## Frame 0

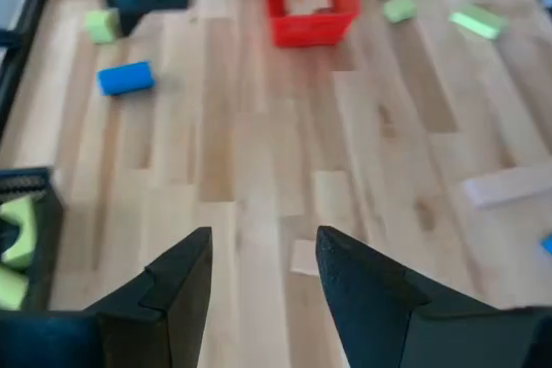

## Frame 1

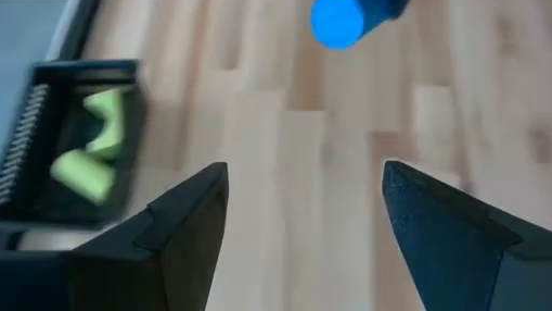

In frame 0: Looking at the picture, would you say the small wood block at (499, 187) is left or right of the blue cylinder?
right
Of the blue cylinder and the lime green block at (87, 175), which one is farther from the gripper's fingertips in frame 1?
lime green block
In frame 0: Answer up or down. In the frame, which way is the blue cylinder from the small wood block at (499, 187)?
up
